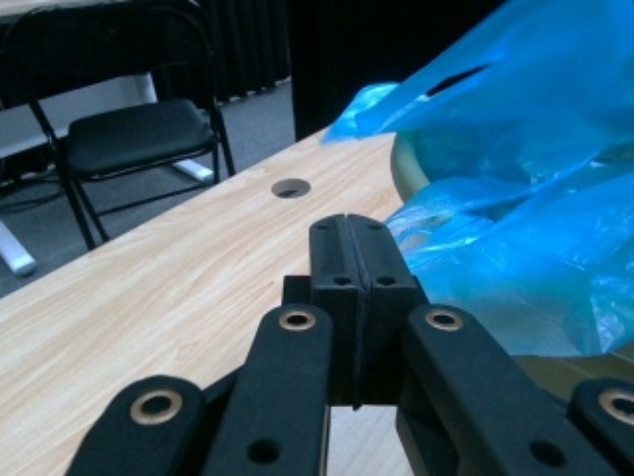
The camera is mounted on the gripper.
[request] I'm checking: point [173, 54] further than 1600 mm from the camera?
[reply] No.
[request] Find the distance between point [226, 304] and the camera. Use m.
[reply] About 0.388 m from the camera.
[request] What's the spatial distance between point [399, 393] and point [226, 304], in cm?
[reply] They're about 32.1 cm apart.
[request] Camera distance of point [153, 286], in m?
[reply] I'd estimate 0.411 m.
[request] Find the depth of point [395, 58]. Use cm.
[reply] Roughly 128.2 cm from the viewpoint.
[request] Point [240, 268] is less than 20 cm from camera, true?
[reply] No.
